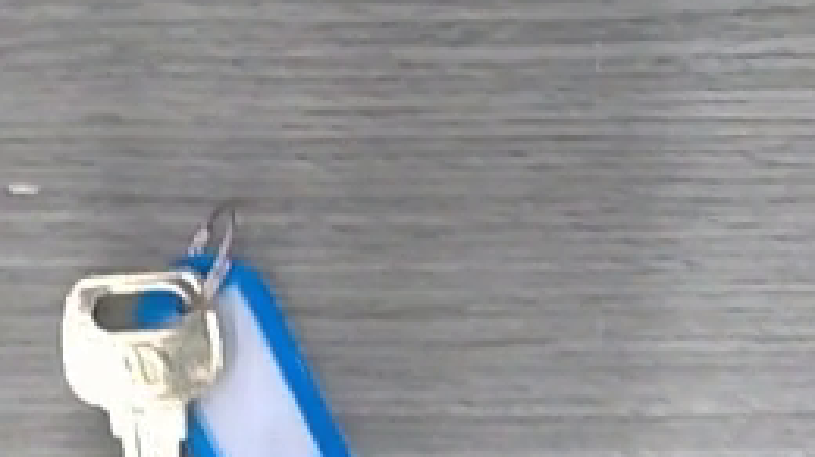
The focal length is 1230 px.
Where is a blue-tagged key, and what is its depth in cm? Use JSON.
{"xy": [271, 446], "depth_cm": 18.7}
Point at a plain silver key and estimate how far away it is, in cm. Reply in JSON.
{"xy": [139, 374], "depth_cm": 18.8}
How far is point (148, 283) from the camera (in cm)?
18.6
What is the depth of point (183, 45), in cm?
18.8
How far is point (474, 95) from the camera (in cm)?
18.6
